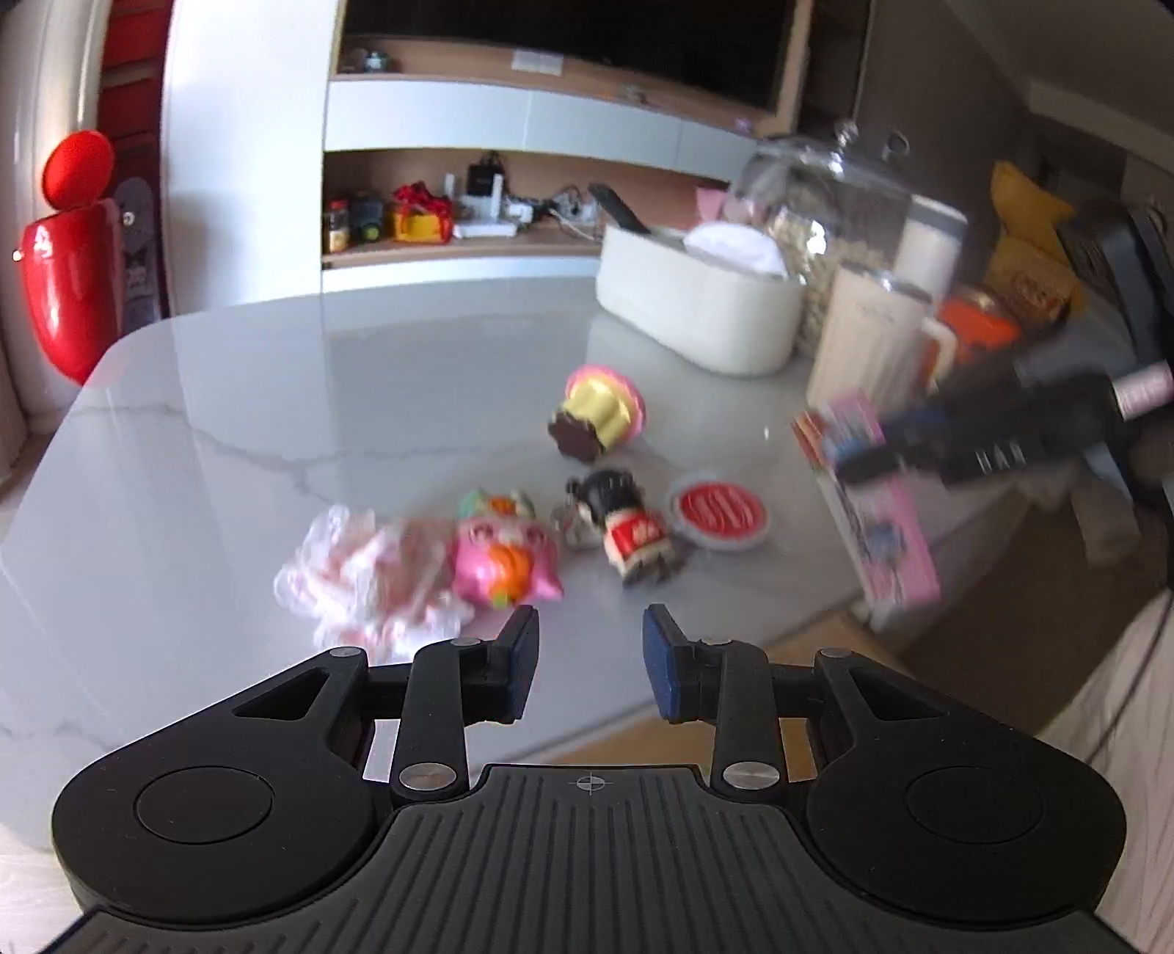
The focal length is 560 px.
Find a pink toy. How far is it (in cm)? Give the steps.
Location: (507, 555)
Endpoints: (456, 549), (557, 549)
Apparent size = 557 − 456 = 101 px
Actual size ≈ 4.3 cm
Depth = focal length × actual size ÷ apparent size = 560 × 4.3 ÷ 101 = 23.8 cm
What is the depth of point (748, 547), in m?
0.27
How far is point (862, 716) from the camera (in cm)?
7.3
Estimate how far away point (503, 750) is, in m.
0.17
